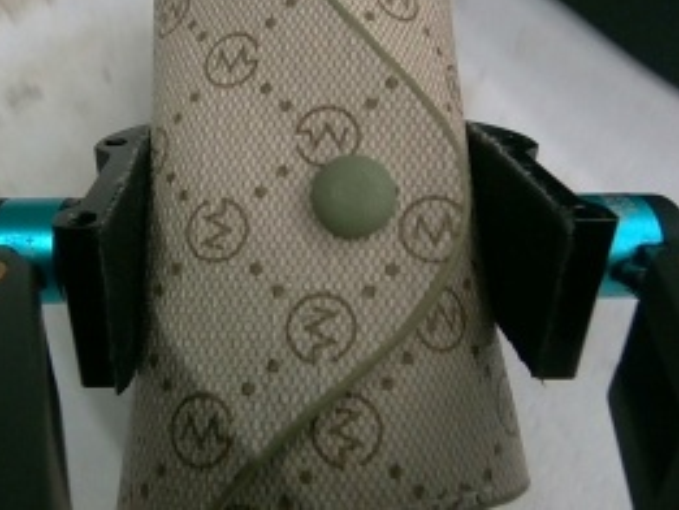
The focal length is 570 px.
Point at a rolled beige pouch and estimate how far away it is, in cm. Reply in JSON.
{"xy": [318, 209], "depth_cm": 8.1}
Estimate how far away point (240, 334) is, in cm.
7.8
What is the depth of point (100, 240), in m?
0.07
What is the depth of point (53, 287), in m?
0.08
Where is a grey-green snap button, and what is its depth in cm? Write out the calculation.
Pixel: (352, 199)
Edge pixels: (310, 196), (396, 196)
Size in pixels = 396 - 310 = 86 px
True size ≈ 1.2 cm
Depth = focal length * true size / size in pixels = 570 * 1.2 / 86 = 8.0 cm
